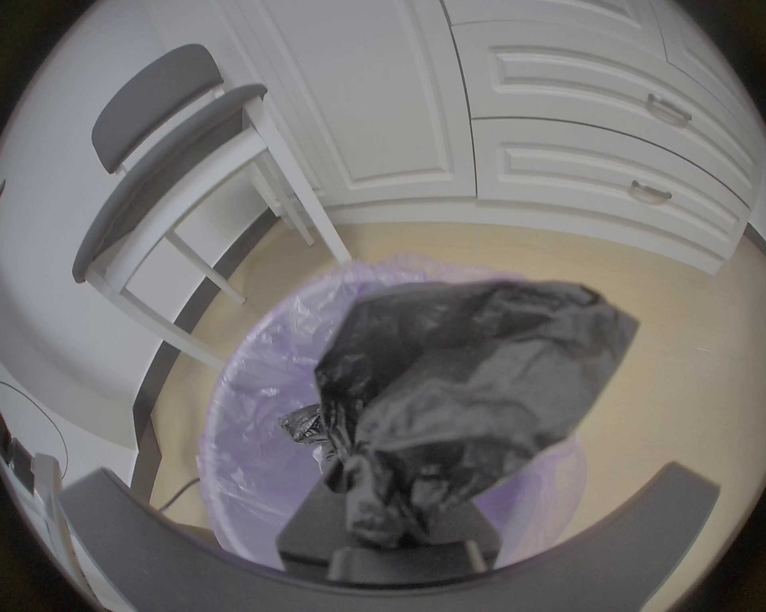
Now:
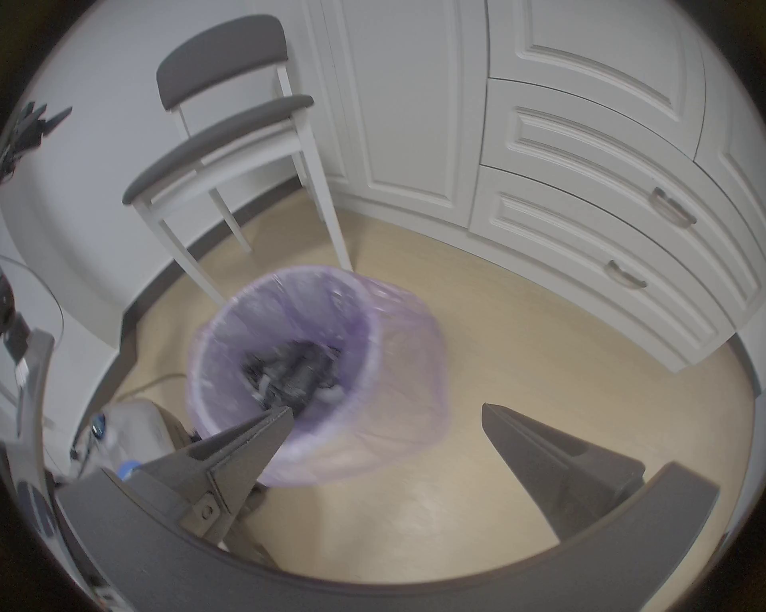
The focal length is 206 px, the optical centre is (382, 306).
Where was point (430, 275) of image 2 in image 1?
[454, 259]
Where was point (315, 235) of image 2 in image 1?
[308, 261]
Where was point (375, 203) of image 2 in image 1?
[361, 205]
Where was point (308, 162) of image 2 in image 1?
[279, 163]
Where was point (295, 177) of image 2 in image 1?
[268, 210]
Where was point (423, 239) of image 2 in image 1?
[428, 225]
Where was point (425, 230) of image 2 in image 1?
[427, 215]
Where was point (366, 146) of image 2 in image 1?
[335, 145]
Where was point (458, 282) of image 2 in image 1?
[487, 257]
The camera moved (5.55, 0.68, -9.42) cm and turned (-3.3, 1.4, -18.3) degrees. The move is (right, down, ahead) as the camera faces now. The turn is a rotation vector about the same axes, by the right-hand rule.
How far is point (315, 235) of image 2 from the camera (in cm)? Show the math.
Match in image 1: (308, 261)
Lens distortion: small
With the camera's turn undone = (308, 261) rotated by (3.3, -1.4, 18.3) degrees = (321, 226)
Disparity in y = 226 - 235 = -9 px, too small to triangulate
Estimated depth ≈ 74.0 cm
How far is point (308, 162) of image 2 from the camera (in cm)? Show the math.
Match in image 1: (279, 163)
Lens distortion: too large to triangulate
Estimated depth ≈ 31.8 cm
